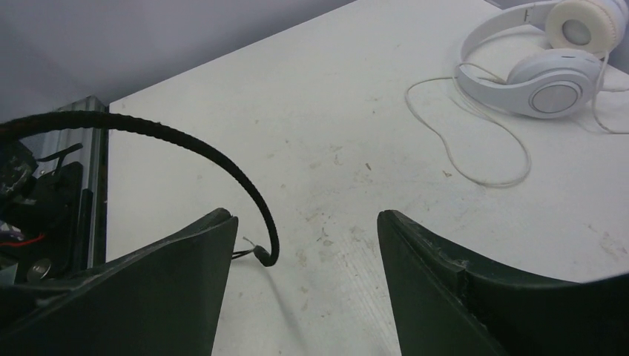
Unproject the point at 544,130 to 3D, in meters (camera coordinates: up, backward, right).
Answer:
(0.057, -0.383, 0.279)

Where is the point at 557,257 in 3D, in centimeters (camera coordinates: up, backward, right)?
(-7.5, -29.7, 22.9)

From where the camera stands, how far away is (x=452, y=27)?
0.542 m

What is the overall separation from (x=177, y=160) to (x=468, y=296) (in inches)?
18.82

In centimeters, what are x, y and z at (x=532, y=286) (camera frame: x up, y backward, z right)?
(-1.8, -5.1, 3.6)

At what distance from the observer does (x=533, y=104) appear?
1.229 ft

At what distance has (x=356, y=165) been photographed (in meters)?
0.409

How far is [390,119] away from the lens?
1.457 ft

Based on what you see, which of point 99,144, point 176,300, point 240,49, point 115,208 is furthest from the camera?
point 240,49

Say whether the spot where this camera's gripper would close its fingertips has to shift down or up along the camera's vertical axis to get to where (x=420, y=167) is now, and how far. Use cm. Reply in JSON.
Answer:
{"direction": "up", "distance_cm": 3.0}

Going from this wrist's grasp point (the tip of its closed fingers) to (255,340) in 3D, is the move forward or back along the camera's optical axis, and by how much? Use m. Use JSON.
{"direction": "forward", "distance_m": 0.158}

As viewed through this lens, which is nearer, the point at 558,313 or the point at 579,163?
the point at 558,313

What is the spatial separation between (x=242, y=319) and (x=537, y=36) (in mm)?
568

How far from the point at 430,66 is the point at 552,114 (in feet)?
0.599

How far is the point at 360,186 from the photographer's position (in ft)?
1.277

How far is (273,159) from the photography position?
0.443 meters

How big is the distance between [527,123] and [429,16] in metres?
0.290

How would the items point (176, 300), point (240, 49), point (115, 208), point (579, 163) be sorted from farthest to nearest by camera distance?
point (240, 49) > point (115, 208) > point (579, 163) > point (176, 300)

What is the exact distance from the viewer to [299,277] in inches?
13.25

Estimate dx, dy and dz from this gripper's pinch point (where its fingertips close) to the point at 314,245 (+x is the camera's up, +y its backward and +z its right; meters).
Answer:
(-0.056, -0.206, 0.005)

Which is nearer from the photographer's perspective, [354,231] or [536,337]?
[536,337]

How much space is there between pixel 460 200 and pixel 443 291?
0.301 meters

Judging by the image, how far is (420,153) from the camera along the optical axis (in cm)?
40.1

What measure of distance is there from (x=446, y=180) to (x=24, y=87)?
73.8 centimetres

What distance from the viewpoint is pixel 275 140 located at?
46.5 centimetres

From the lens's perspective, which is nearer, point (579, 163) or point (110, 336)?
point (110, 336)

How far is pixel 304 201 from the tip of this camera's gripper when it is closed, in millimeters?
244
